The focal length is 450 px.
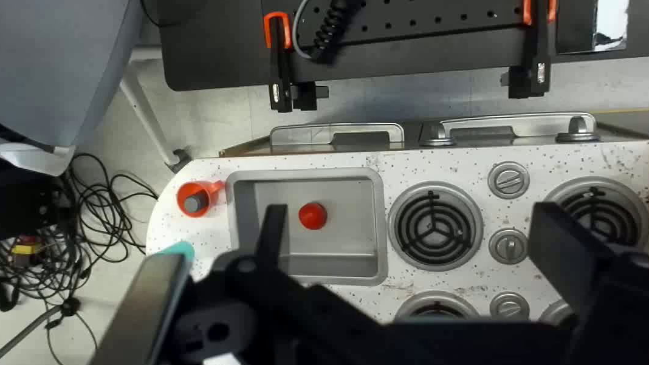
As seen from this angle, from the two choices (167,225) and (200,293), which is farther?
(167,225)

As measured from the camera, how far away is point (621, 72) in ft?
3.37

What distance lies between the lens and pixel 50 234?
1.52 meters

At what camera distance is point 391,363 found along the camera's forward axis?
0.07 m

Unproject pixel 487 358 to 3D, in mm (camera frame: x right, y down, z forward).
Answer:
(31, 34, 86)

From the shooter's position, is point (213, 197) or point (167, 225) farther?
point (167, 225)

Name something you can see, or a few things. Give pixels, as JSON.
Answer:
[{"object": "cup", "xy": [181, 249]}]

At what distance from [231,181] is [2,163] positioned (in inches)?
36.19

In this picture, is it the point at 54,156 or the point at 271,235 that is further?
the point at 54,156

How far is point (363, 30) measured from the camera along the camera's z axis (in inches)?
19.23

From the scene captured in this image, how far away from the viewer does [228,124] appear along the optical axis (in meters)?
1.31

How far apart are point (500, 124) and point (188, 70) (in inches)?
19.08

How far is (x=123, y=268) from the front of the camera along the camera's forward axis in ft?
4.98

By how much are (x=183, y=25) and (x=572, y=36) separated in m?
0.44

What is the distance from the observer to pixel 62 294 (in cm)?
157.6

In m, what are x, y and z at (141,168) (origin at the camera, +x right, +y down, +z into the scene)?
(-0.573, -0.044, 1.413)

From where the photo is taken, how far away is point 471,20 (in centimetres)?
45.3

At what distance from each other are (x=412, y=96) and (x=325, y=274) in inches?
24.48
